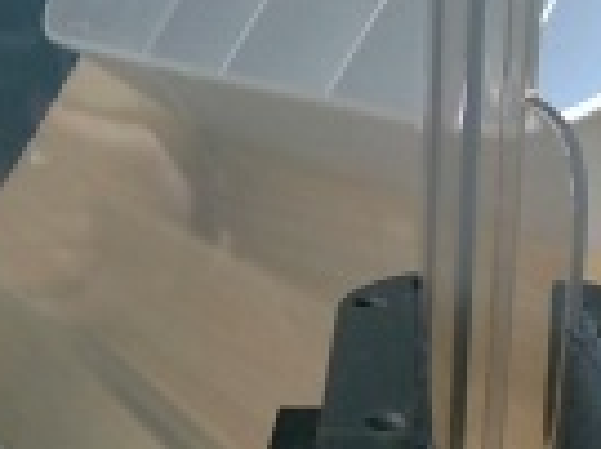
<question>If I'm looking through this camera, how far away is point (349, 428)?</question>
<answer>7.5 cm</answer>
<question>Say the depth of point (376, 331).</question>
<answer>9.3 cm</answer>
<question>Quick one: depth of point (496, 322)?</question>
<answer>9.0 cm</answer>
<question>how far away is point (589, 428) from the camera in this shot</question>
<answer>8.4 cm</answer>
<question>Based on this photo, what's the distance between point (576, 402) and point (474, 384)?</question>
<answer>1.0 cm</answer>
